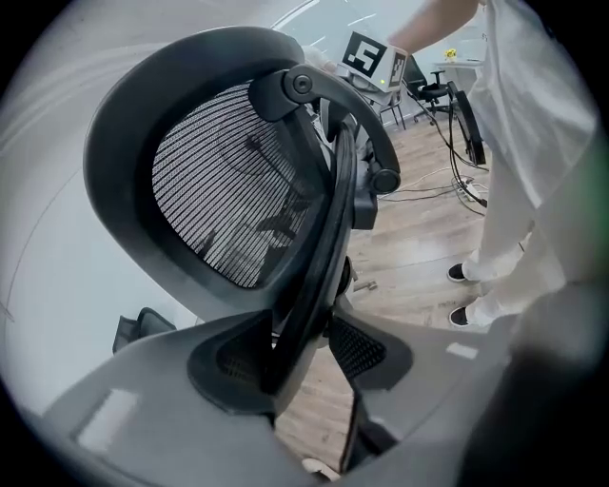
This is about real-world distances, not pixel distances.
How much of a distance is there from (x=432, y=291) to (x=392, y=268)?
306 mm

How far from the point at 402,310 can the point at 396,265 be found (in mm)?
312

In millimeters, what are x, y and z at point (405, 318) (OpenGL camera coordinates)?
(621, -464, -688)

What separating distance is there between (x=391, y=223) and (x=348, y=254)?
0.458 m

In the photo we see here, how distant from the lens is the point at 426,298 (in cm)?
66.7

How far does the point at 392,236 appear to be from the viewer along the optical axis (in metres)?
1.032

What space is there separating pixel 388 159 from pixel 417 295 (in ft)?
3.069

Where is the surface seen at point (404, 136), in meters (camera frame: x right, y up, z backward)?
(1.533, 1.565, -1.581)

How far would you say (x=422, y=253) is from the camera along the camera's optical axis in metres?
0.814

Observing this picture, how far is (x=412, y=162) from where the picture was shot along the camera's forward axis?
126.7 centimetres

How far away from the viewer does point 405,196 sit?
3.698ft

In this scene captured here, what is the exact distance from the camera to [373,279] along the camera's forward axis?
95.7 centimetres

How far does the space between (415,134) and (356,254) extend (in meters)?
2.061

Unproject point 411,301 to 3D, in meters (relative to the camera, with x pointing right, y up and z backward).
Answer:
(0.673, -0.371, -0.719)

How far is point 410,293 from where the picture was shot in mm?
745

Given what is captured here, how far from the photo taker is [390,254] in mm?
967

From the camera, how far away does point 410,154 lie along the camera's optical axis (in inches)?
52.80
